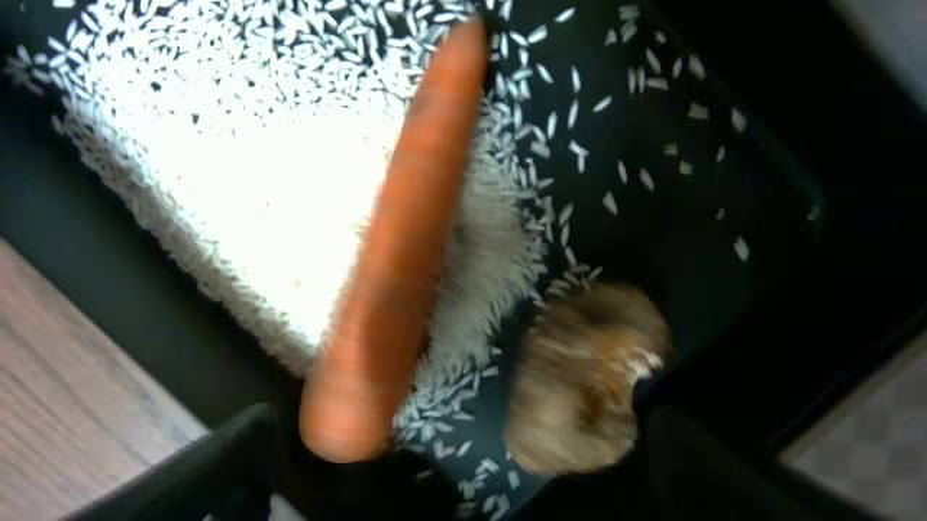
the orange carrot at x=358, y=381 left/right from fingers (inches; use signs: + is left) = 1.2
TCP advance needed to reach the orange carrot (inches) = 1.3
